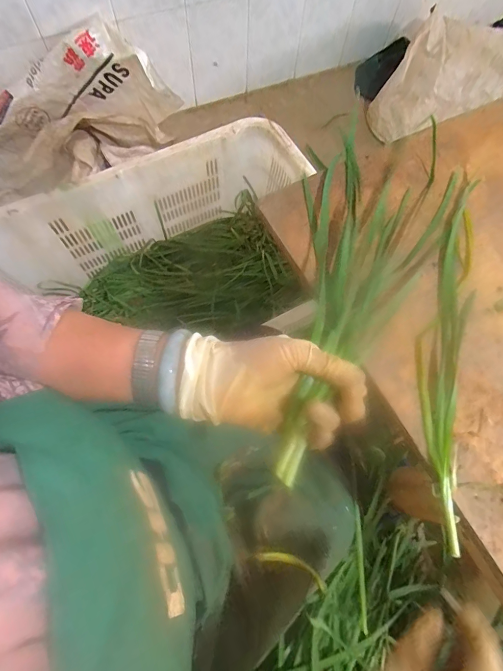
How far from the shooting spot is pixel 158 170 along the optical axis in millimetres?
753

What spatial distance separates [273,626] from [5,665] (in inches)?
10.75

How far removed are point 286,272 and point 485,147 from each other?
18.92 inches

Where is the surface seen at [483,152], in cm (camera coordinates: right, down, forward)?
(28.5, -22.3, 43.0)

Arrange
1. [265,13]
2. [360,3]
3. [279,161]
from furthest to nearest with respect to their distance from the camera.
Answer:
[360,3]
[265,13]
[279,161]

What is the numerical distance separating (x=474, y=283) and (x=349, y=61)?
1475mm

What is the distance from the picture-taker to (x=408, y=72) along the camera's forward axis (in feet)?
3.939

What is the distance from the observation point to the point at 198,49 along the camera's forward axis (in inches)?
43.69

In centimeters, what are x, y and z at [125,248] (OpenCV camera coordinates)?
(-32.6, -22.5, 91.0)

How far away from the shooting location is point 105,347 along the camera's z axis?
0.267 metres

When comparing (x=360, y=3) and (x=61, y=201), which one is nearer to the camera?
(x=61, y=201)

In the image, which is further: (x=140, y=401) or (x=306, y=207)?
(x=306, y=207)

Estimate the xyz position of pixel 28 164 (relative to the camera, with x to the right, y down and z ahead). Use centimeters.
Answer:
(-68.8, -52.6, 108.3)

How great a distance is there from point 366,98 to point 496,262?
4.732 feet

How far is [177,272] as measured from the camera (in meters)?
0.891

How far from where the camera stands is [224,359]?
0.265 metres

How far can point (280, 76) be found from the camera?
1.268 meters

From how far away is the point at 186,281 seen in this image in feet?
2.850

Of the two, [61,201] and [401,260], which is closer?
[401,260]

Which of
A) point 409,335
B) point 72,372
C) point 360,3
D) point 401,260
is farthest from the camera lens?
point 360,3

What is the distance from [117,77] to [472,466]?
1.233 m

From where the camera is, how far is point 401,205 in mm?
398

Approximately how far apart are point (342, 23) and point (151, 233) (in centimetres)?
107.1
